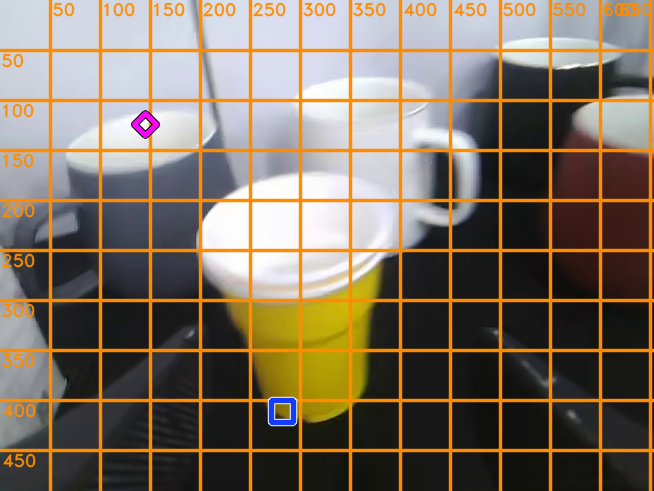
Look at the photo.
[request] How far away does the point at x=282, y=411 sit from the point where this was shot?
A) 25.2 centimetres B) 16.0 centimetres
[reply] A)
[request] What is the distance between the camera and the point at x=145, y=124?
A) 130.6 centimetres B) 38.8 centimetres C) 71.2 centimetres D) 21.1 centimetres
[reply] B)
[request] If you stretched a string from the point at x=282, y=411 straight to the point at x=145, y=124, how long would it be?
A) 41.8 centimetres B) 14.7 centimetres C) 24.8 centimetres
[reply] C)
